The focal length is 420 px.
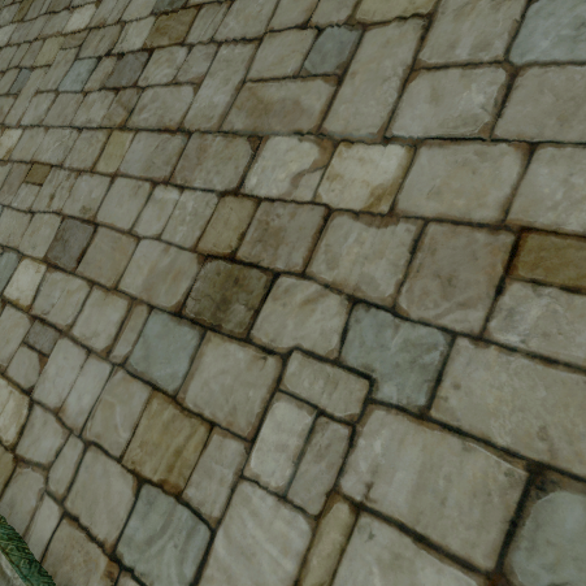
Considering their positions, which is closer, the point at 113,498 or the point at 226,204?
the point at 113,498

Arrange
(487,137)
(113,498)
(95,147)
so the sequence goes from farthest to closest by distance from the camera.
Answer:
1. (95,147)
2. (113,498)
3. (487,137)

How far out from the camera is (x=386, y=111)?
1951mm

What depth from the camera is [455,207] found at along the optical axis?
1.56 meters

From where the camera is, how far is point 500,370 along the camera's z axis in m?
1.26

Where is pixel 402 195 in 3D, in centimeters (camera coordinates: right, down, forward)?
(46, -40, 172)

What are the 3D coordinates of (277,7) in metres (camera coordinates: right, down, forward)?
(-0.07, -1.75, 2.73)

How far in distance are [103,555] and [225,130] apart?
7.40 ft

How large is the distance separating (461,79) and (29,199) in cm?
333

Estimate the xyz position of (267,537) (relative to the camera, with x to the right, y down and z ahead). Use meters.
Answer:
(-0.09, 0.90, 1.49)

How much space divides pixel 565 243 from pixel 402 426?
820mm

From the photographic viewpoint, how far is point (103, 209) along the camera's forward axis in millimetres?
2956

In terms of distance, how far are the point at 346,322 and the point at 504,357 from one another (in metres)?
0.60

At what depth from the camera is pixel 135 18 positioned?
378cm

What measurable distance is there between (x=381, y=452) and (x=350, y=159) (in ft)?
4.26

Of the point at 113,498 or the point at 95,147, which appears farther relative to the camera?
the point at 95,147

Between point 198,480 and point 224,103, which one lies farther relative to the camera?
point 224,103

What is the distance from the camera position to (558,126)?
146cm

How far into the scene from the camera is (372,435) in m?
1.42

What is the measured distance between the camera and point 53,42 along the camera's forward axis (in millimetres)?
4640

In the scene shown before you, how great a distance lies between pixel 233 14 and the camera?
297 centimetres

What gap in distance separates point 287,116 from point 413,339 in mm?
1452

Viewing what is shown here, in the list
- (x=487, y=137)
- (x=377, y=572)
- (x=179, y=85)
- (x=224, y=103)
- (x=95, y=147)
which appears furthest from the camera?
(x=95, y=147)
